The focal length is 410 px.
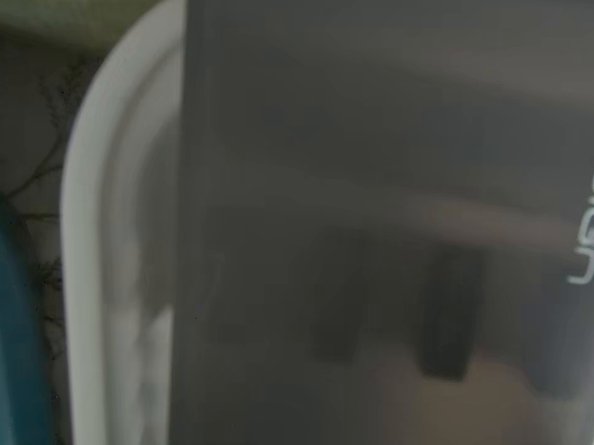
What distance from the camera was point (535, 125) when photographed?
0.057 metres

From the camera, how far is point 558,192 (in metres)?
0.056

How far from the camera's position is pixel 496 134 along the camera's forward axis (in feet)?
0.193

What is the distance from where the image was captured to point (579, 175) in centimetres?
5.5

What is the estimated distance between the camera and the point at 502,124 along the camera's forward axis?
5.9 cm
